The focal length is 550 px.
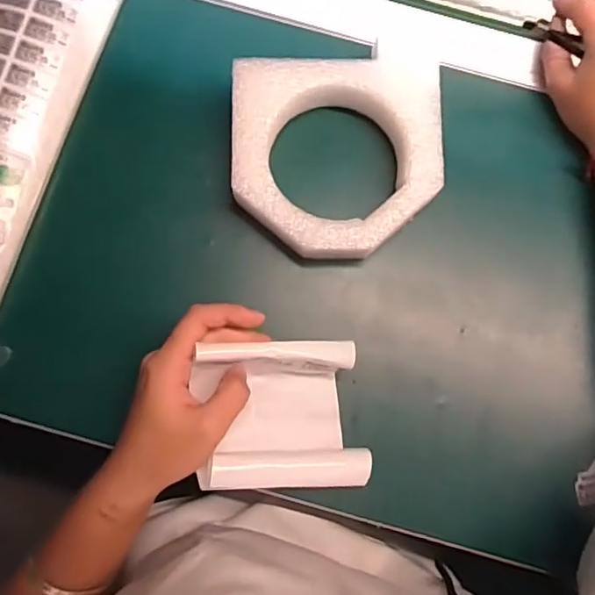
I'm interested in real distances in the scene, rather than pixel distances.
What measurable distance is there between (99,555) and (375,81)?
368 millimetres

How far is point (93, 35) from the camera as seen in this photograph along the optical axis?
16.42 inches

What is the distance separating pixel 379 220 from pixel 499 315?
11.6 centimetres

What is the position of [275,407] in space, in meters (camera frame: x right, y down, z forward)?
(-0.015, 0.076, 0.383)

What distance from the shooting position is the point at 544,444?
1.285ft

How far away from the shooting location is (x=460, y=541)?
0.39 m

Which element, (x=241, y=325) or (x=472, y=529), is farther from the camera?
(x=472, y=529)

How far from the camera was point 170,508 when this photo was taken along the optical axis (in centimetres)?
47.6

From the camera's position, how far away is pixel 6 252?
39.1cm

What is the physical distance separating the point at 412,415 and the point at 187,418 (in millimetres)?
164

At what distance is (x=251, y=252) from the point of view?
40.7 cm

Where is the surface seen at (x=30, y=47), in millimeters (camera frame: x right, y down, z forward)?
(-193, -180, 398)

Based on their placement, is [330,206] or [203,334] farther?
[330,206]

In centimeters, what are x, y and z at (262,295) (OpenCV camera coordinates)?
(-2.5, -0.2, 40.2)

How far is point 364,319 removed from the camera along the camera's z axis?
40.2 centimetres

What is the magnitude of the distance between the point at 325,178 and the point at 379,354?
5.57 inches

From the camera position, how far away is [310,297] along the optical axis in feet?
1.32

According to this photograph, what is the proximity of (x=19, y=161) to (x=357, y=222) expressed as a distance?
0.802ft

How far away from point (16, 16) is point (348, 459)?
39.3 centimetres

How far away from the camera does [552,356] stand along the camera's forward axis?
1.313 ft

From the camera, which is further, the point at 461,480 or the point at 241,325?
the point at 461,480
